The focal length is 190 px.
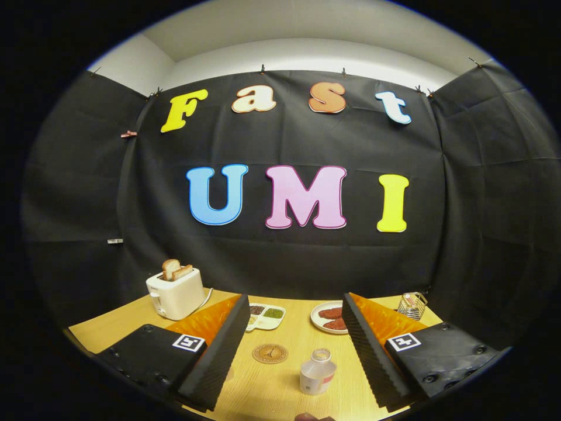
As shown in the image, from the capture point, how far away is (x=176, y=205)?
860 millimetres

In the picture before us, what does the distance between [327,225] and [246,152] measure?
51.8cm

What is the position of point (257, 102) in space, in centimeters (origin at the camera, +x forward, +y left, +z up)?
(84.7, 13.6, 64.4)

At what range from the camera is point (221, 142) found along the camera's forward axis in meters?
0.852

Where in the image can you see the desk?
(272, 392)

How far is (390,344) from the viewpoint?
2.16 inches

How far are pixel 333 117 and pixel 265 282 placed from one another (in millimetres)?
942

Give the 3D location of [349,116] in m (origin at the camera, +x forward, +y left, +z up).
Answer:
(0.800, -0.325, 0.540)

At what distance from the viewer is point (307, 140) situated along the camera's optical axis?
0.811 m

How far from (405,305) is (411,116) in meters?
1.071

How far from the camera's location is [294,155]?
2.666ft

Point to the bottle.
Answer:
(318, 372)

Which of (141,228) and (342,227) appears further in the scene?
(141,228)

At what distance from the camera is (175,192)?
2.835 feet

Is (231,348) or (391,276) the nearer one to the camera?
(231,348)

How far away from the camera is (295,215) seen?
795 mm

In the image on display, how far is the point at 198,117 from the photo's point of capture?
878 millimetres

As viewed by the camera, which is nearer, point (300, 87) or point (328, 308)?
point (328, 308)

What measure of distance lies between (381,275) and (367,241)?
20.8 cm
